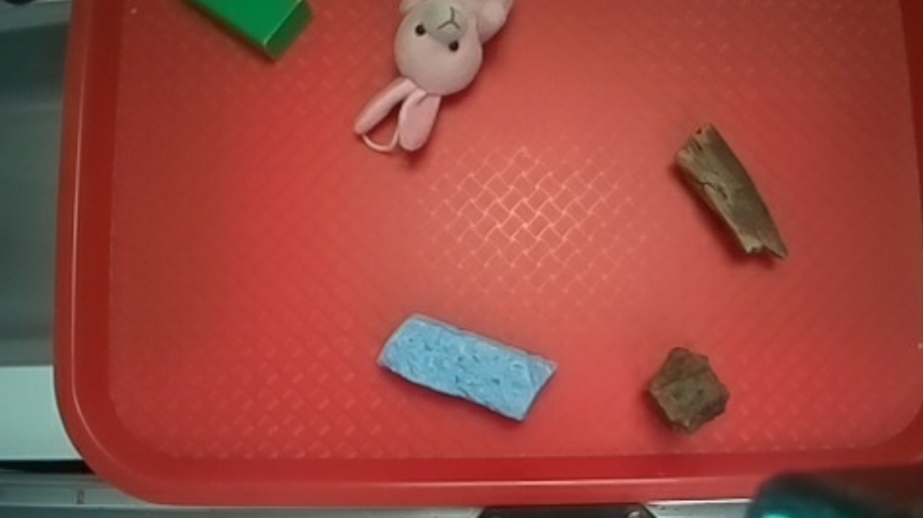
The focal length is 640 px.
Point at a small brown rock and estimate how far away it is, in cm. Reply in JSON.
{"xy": [687, 387], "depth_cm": 27.0}
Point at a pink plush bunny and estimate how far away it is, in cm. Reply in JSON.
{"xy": [443, 32], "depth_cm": 26.2}
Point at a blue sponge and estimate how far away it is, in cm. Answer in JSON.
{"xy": [466, 367], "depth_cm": 27.0}
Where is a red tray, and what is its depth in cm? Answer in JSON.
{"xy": [119, 451], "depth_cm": 26.6}
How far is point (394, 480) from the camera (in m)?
0.268
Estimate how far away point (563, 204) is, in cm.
28.6
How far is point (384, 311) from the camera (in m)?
0.282
